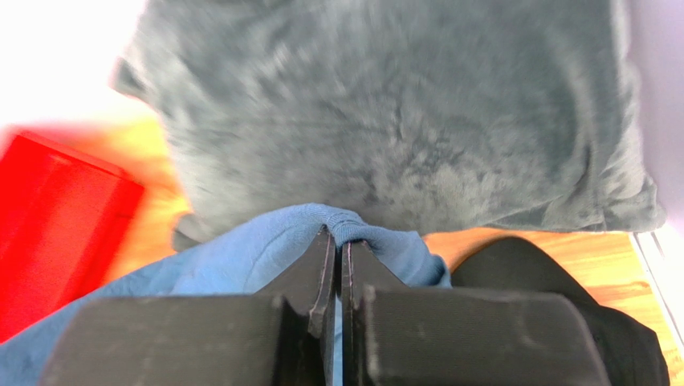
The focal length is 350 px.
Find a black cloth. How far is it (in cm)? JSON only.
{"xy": [511, 265], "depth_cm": 44.6}
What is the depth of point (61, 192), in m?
0.67
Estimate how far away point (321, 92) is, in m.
0.39
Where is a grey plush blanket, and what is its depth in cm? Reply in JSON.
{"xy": [430, 114], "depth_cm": 38.7}
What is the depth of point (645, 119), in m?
0.46
